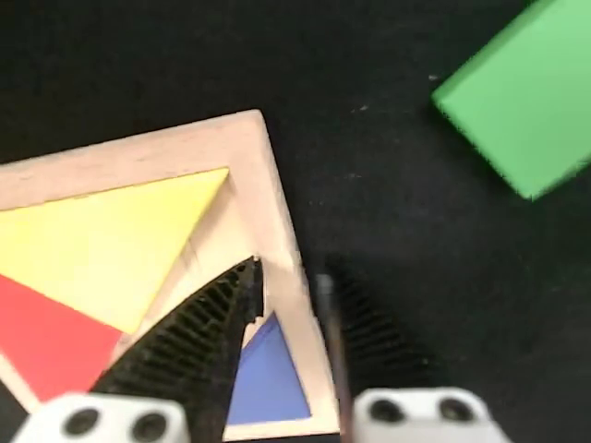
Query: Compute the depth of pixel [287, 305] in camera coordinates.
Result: It's about 13cm away.
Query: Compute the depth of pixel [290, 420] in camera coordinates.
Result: It's about 16cm away.
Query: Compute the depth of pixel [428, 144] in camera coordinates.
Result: It's about 11cm away.
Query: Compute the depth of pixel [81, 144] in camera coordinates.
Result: It's about 11cm away.
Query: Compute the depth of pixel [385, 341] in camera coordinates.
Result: It's about 9cm away.
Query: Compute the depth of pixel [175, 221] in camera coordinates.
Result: It's about 12cm away.
